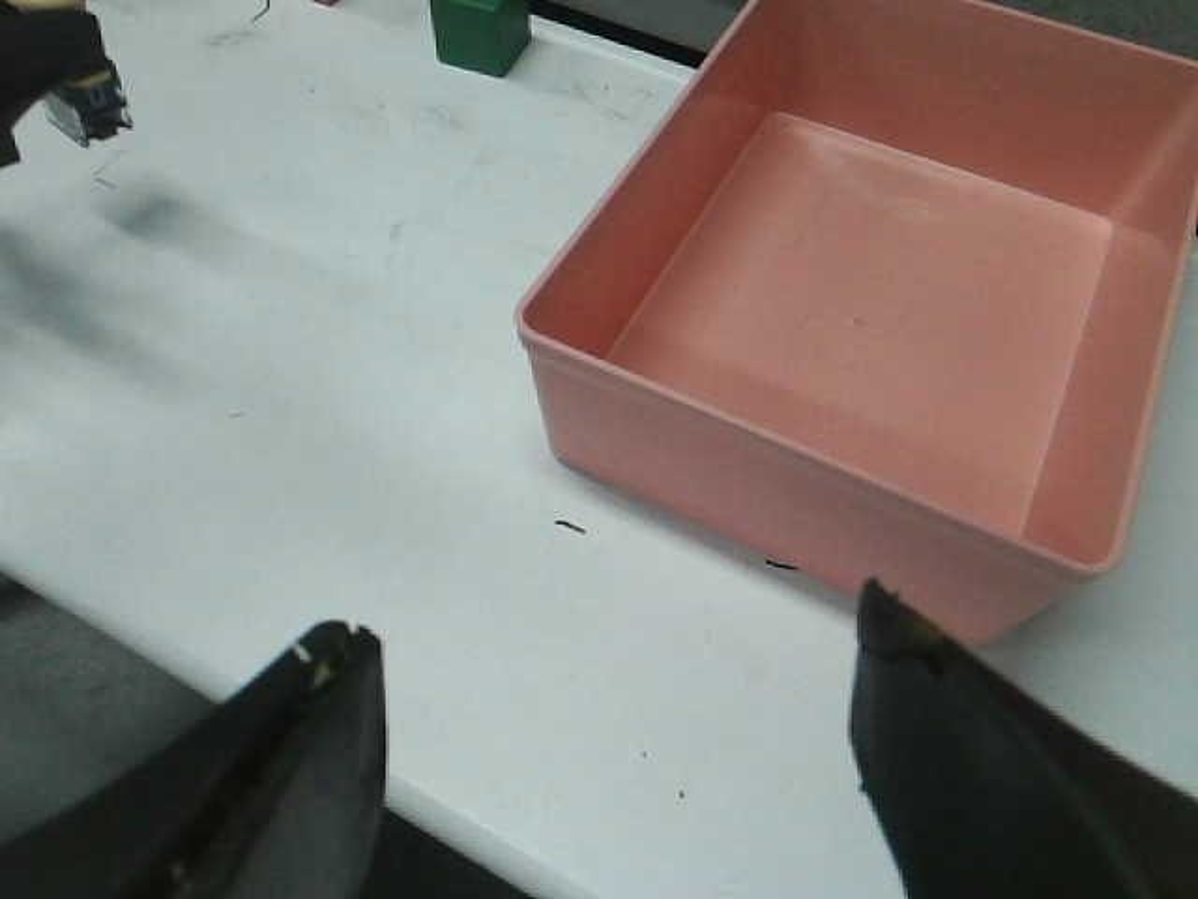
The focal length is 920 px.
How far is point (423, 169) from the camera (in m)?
0.569
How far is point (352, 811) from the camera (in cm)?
10.4
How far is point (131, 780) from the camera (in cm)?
7.8
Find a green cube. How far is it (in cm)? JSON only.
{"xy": [480, 32], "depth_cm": 59.4}
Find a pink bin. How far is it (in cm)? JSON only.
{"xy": [858, 323], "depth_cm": 49.8}
